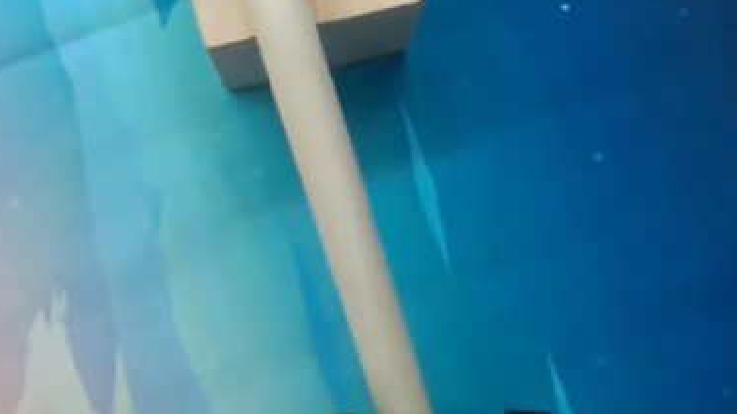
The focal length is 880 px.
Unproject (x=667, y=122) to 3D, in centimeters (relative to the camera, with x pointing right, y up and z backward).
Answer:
(9.9, 2.8, -28.6)

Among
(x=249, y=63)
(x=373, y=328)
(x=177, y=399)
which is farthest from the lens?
(x=177, y=399)

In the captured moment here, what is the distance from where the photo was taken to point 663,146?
285 mm

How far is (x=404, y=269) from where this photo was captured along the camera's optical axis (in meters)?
0.28

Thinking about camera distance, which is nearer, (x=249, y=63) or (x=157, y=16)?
(x=249, y=63)

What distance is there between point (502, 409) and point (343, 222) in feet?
0.40

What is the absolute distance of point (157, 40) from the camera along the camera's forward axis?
283 mm

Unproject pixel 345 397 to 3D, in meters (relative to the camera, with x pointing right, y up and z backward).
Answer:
(-0.007, -0.059, -0.276)

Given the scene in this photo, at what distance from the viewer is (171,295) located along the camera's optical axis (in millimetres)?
277

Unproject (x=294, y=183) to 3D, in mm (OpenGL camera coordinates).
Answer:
(-23, 7, -281)

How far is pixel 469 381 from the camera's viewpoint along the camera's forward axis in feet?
0.91

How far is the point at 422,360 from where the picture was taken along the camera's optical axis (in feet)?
0.91

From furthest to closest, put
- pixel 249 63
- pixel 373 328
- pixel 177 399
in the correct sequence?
1. pixel 177 399
2. pixel 249 63
3. pixel 373 328

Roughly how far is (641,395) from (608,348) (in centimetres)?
1.8

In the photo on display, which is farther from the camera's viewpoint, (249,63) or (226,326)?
(226,326)

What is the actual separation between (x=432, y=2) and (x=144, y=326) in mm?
136

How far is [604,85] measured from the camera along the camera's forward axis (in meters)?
0.29

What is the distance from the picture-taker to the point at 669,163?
11.22 inches

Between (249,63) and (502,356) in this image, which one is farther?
(502,356)

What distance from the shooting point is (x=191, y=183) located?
11.03 inches

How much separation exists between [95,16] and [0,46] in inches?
1.14

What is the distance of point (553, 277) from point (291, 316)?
84 millimetres
